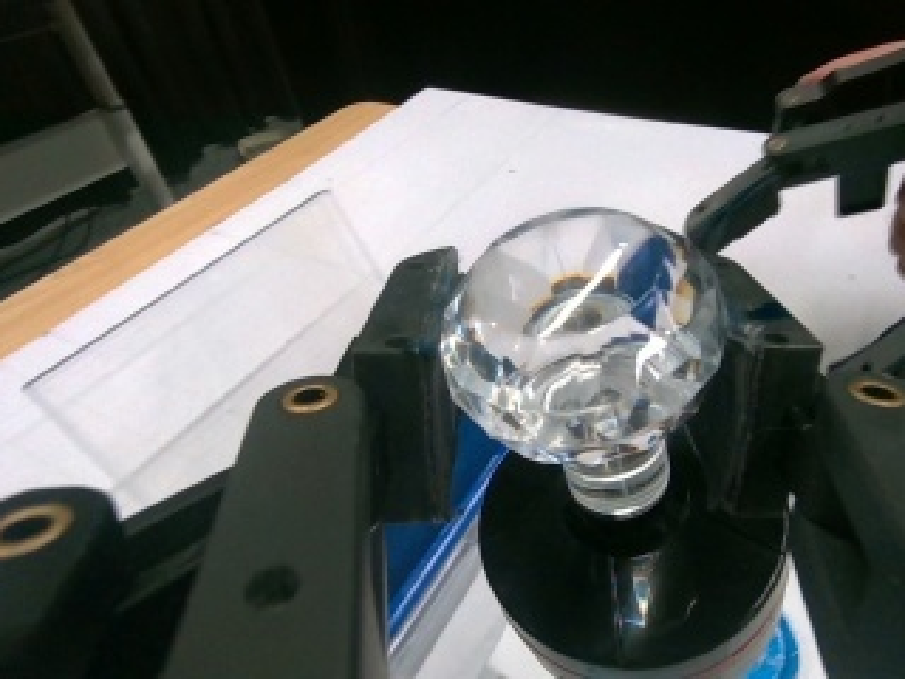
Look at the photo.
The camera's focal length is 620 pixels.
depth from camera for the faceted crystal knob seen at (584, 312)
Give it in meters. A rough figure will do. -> 0.08
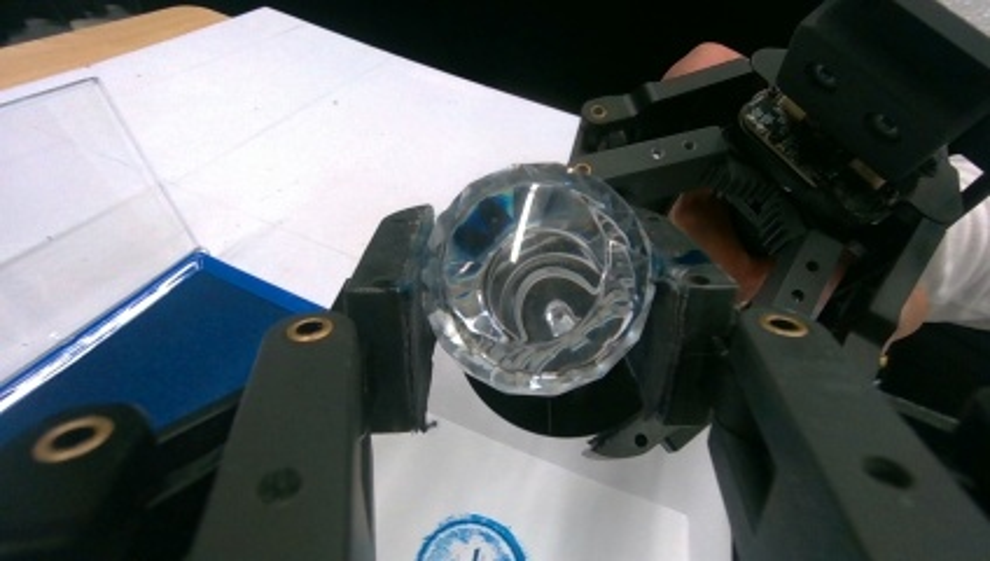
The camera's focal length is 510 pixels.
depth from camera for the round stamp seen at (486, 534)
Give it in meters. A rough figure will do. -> 0.20
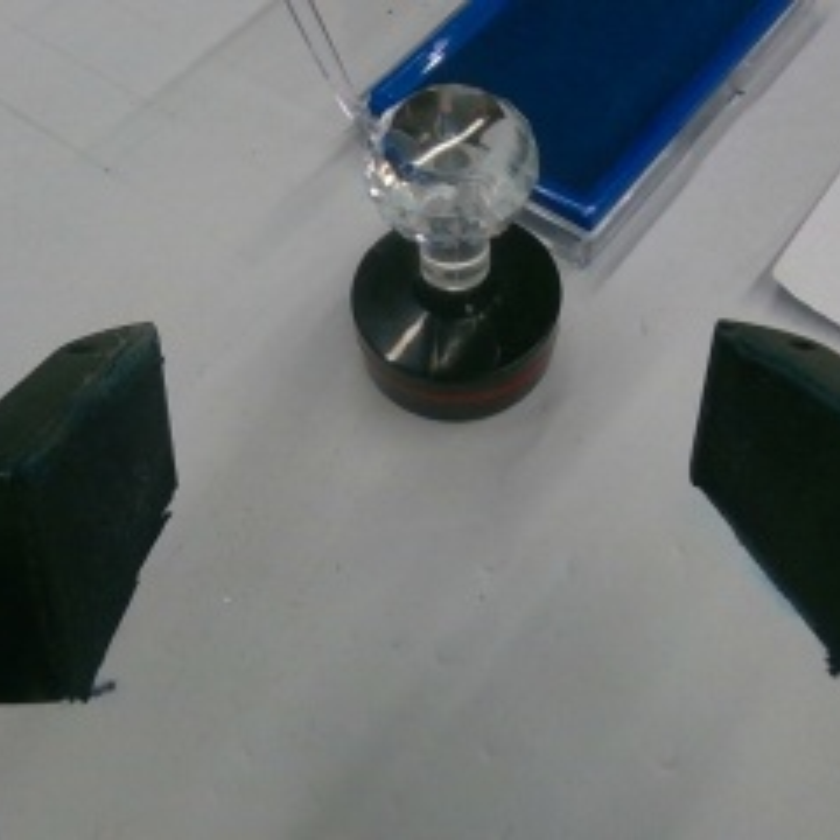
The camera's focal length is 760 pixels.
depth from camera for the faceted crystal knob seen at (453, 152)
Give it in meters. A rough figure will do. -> 0.14
